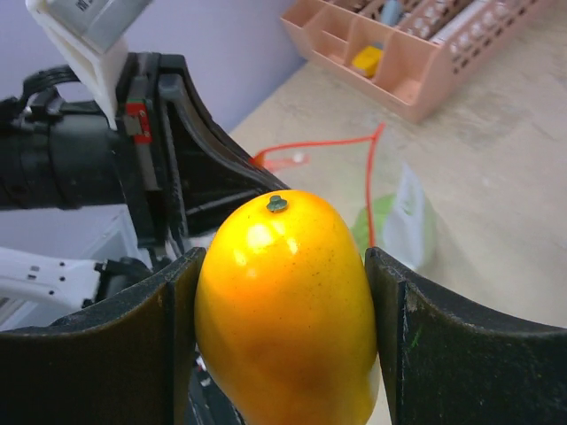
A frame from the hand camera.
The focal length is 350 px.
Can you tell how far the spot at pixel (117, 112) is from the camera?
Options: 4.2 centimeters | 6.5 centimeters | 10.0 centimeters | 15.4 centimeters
15.4 centimeters

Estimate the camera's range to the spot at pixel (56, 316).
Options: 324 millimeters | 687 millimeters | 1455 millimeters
687 millimeters

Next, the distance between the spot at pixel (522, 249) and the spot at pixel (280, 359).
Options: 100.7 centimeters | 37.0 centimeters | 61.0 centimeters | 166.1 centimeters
37.0 centimeters

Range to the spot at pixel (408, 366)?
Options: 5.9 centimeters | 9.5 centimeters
9.5 centimeters

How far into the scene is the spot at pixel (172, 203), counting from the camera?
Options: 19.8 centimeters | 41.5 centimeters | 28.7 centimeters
19.8 centimeters

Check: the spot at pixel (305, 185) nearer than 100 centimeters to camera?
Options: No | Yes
Yes

